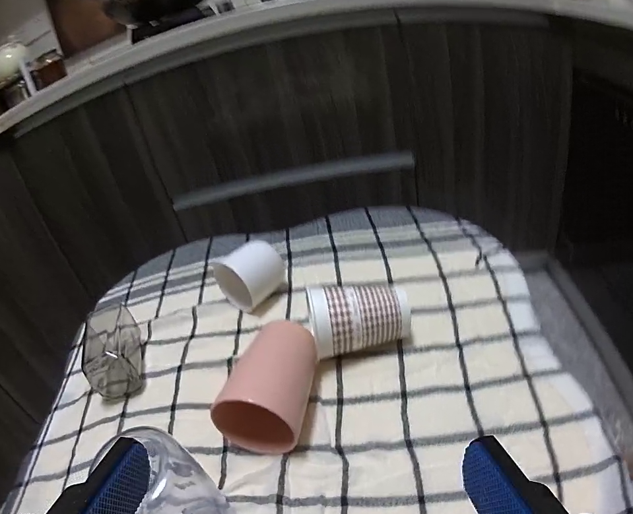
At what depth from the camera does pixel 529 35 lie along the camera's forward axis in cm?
72.3

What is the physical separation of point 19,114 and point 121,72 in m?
0.283

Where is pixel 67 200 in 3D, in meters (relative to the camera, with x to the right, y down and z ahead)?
(-0.639, -0.172, 0.917)

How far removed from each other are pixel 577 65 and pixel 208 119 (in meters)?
0.828

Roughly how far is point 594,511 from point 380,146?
2.682 ft

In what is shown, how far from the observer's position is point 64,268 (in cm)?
100.4

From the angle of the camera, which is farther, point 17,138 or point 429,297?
point 17,138

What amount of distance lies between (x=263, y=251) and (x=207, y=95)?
51.8 centimetres

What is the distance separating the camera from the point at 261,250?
465mm

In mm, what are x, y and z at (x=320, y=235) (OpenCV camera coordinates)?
(6, -30, 580)

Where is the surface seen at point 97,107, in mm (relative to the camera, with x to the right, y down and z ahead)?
(-486, -360, 791)

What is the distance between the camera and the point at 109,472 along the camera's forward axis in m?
0.081

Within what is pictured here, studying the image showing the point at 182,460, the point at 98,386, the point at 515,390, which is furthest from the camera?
the point at 98,386

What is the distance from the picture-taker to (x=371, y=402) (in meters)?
0.341

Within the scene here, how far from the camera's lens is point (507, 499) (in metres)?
0.075

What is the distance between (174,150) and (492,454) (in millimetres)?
919

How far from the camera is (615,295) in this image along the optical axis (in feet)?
2.408

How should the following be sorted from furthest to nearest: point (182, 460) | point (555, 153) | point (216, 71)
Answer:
1. point (555, 153)
2. point (216, 71)
3. point (182, 460)

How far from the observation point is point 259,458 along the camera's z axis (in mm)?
310

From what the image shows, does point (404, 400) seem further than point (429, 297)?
No

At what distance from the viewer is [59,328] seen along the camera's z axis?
3.051 ft

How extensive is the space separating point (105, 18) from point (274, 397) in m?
1.421

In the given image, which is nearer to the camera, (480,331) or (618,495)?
(618,495)
